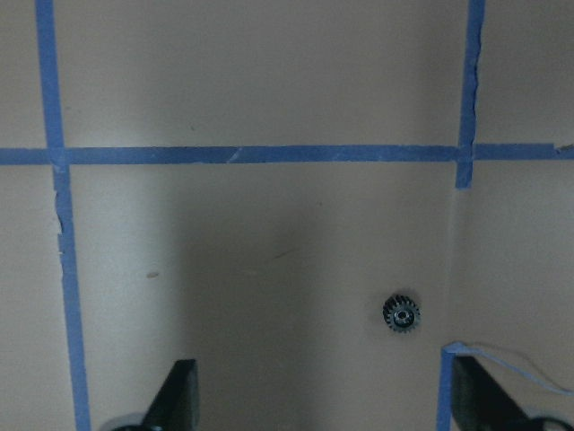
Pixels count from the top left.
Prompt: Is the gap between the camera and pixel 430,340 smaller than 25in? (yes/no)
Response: yes

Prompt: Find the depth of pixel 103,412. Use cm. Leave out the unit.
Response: 27.5

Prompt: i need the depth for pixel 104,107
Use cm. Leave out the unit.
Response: 24.1

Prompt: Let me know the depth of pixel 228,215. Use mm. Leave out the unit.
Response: 255

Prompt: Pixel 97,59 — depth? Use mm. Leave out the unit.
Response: 237

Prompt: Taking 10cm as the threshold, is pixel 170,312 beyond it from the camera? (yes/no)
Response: yes

